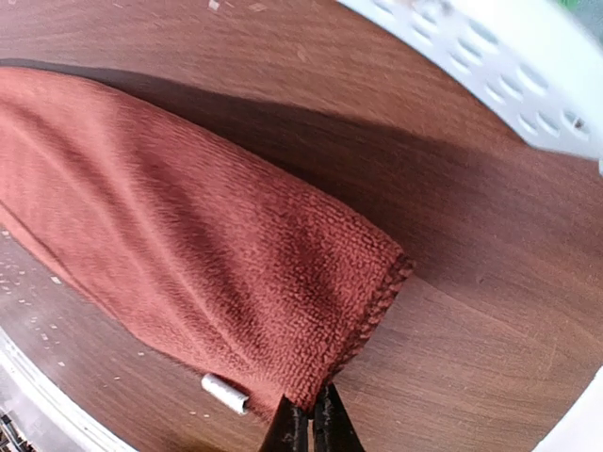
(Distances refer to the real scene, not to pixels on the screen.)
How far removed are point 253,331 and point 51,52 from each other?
237 mm

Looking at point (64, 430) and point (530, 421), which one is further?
point (64, 430)

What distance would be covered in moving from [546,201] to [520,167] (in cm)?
1.9

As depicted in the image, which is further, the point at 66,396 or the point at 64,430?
the point at 64,430

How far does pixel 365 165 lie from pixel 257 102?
0.05m

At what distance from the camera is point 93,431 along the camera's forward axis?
0.869 feet

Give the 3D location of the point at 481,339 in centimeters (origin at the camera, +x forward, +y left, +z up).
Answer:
(12.6, -8.1, -5.3)

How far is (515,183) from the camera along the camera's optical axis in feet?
0.35

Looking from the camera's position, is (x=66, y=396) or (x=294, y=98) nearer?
(x=294, y=98)

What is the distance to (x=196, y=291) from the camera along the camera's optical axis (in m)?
0.12

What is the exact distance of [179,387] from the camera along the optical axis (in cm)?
18.7

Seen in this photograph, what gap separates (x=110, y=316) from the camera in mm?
188

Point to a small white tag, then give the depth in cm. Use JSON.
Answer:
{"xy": [224, 394], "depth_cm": 15.7}

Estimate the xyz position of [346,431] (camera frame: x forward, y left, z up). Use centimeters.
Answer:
(6.3, -0.9, -4.8)

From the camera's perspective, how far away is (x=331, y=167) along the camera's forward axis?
12.7 cm

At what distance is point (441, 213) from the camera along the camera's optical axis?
0.12m

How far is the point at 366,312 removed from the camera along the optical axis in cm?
9.7

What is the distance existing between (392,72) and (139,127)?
0.11 metres
